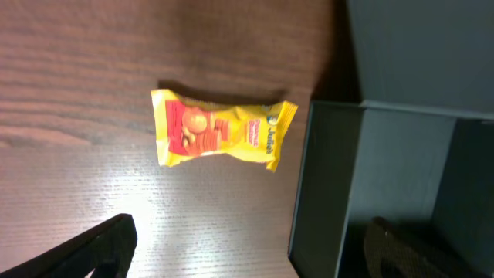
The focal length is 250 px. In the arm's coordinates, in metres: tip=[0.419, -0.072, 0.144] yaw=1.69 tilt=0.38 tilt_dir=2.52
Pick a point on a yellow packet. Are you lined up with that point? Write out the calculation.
Yellow packet: pixel (203, 128)
Going straight down, the gripper lands at: (210, 154)
Error right in the picture ≈ -0.004 m
Error up in the picture ≈ 0.022 m
Picture right, in the arm's axes = (cos(yaw), sin(yaw)) = (cos(1.69), sin(1.69)) = (-0.119, 0.993)
Picture up, in the arm's axes = (-sin(yaw), cos(yaw)) = (-0.993, -0.119)
Move = error right * picture right + error up * picture up = -0.004 * (-0.119, 0.993) + 0.022 * (-0.993, -0.119) = (-0.021, -0.007) m
New position = tip + move = (0.419, -0.072) + (-0.021, -0.007) = (0.398, -0.079) m
Length of the move = sqrt((-0.021)^2 + (-0.007)^2) = 0.022 m
Lined up (within 0.02 m)? 0.022 >= 0.02, so no
